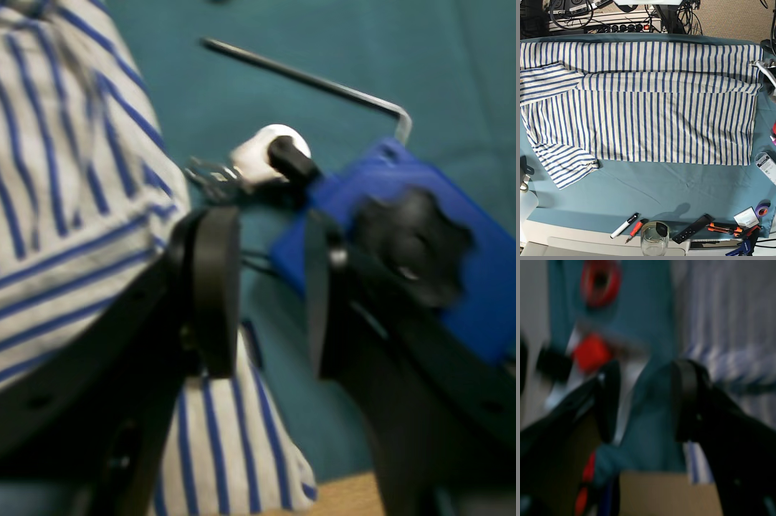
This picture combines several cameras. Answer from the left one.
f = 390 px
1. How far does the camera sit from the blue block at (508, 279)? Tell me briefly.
Maybe 0.198 m.
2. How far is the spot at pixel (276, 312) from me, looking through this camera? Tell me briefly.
The camera is 0.240 m from the spot at pixel (276, 312).
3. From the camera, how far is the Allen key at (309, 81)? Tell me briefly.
0.248 m, roughly.
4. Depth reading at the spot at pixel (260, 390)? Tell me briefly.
That's 0.224 m.
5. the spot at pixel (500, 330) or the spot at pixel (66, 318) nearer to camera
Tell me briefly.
The spot at pixel (500, 330) is the nearer one.
